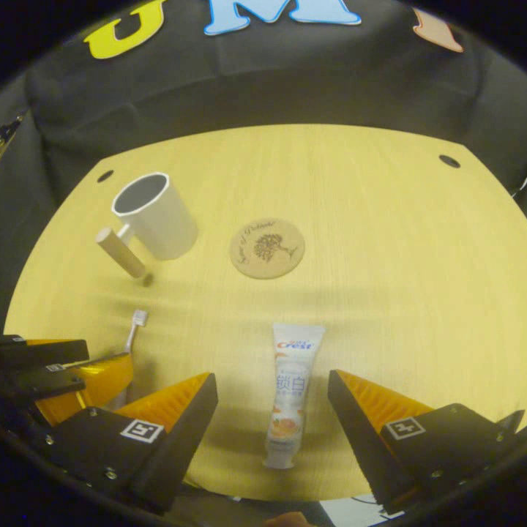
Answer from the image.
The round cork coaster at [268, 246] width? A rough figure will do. 85 mm
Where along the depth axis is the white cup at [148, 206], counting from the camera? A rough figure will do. 194 mm
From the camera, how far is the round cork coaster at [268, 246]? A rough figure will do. 268 mm
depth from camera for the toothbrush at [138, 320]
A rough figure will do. 226 mm
